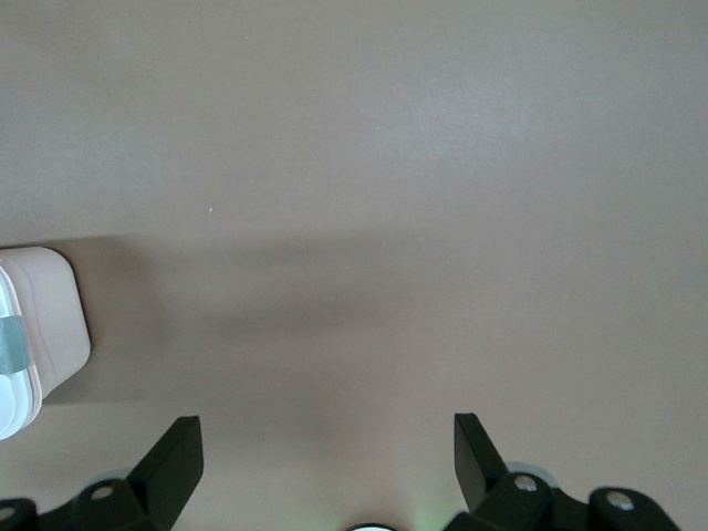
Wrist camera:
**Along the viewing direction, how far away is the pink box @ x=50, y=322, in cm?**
about 55.0 cm

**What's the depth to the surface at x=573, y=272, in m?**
about 0.566 m

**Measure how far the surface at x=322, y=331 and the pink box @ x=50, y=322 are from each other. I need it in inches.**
about 14.0 in

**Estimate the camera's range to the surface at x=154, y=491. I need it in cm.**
about 11.8 cm

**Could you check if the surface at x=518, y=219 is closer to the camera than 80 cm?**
yes

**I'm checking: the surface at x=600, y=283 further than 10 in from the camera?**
yes

